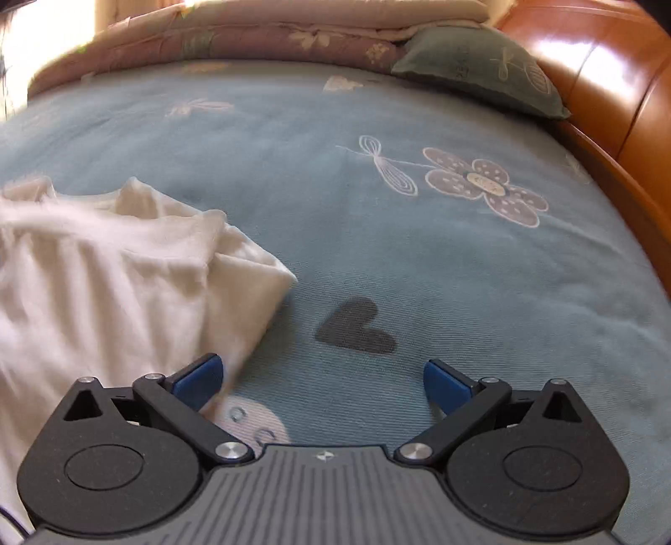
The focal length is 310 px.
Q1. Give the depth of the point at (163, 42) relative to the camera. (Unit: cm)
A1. It's 65.0 centimeters away.

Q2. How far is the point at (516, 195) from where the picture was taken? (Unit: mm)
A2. Somewhere near 295 millimeters.

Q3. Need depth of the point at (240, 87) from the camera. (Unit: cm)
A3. It's about 45.1 centimeters away.

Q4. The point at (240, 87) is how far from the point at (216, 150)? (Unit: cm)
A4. My estimate is 27.0 centimeters.

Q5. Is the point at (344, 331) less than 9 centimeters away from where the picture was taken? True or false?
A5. False

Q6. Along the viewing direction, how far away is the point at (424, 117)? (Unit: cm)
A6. Close to 42.4 centimeters.

